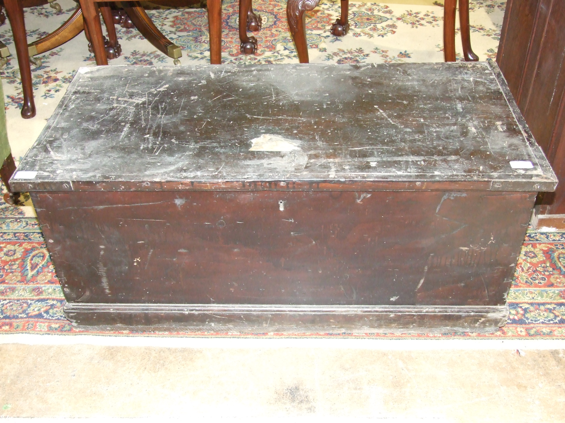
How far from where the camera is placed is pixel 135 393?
4.61ft

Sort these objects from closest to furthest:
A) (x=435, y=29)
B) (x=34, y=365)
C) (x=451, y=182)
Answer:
(x=451, y=182) → (x=34, y=365) → (x=435, y=29)

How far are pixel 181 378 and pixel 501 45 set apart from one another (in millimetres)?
1609

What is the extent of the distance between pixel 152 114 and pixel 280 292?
23.4 inches

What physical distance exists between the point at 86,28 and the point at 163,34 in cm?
43

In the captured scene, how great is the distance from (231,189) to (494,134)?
68 cm

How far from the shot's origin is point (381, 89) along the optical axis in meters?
1.56

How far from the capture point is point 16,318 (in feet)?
5.26

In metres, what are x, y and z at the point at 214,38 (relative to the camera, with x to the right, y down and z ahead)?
(-0.27, -0.69, 2.19)

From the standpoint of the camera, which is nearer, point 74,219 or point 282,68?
point 74,219

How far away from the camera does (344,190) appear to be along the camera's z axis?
1.27 m

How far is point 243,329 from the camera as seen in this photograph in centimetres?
155

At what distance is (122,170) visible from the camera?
129 cm

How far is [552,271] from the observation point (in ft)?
5.60

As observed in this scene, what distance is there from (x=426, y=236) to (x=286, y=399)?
539 millimetres

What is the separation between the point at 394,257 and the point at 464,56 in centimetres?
163

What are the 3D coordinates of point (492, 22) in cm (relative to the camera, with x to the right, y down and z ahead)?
(115, -103, 300)

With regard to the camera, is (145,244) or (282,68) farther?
(282,68)

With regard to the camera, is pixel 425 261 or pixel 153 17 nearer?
pixel 425 261

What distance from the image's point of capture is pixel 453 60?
2486 mm

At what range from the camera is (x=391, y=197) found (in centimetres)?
129

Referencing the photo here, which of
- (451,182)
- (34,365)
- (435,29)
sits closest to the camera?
(451,182)

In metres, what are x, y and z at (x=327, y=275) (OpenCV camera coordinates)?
(0.12, 0.17, 1.44)
